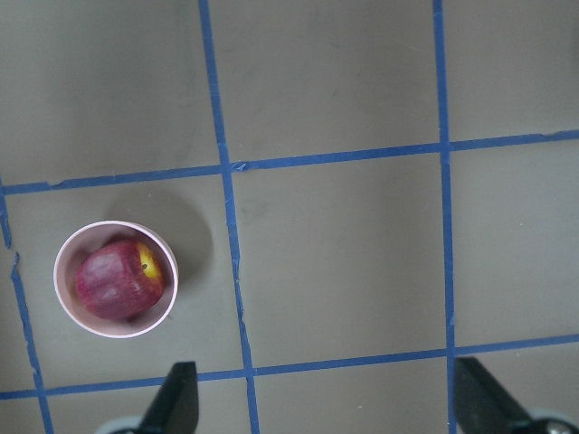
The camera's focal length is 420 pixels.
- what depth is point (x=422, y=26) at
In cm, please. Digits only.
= 43.0
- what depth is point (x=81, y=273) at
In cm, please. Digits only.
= 40.5
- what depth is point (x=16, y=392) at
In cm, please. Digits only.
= 48.8
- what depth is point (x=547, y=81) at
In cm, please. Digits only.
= 44.3
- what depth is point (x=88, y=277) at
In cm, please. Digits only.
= 40.2
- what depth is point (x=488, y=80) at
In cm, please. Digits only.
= 44.1
